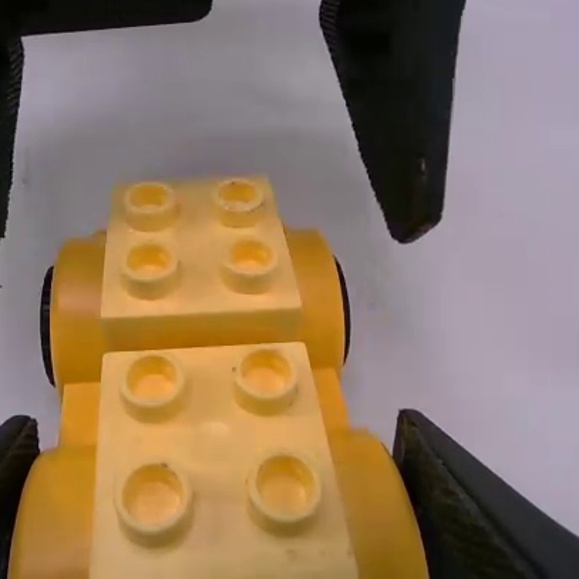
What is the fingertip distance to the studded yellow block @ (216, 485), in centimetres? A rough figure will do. My estimate: 3 centimetres.
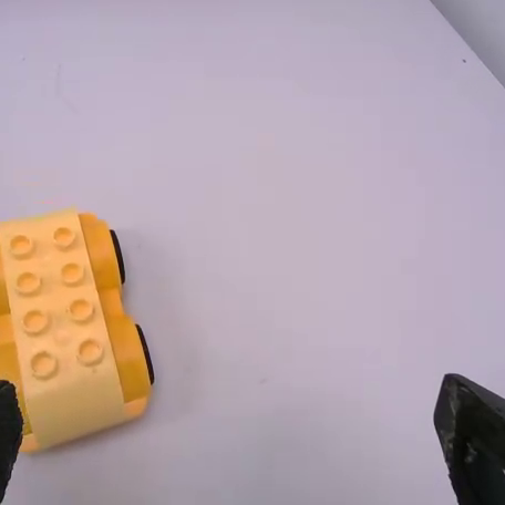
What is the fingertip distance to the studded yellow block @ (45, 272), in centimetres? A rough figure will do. My estimate: 10 centimetres.
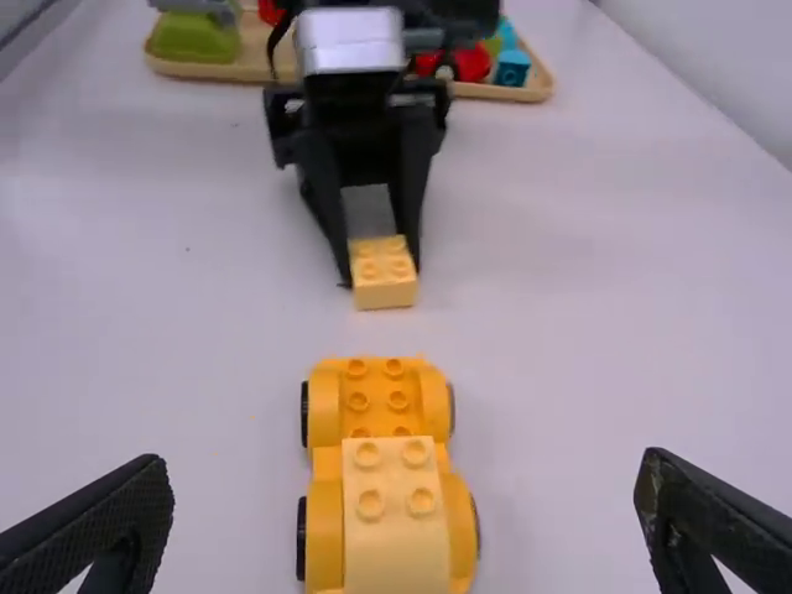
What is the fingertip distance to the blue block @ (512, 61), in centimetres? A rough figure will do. My estimate: 44 centimetres.
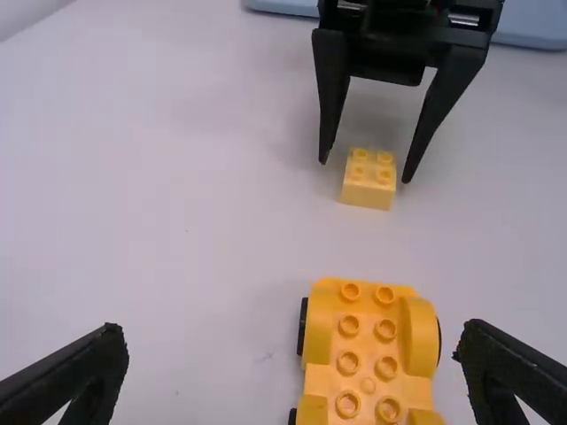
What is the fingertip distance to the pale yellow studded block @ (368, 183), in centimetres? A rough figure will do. My estimate: 14 centimetres.
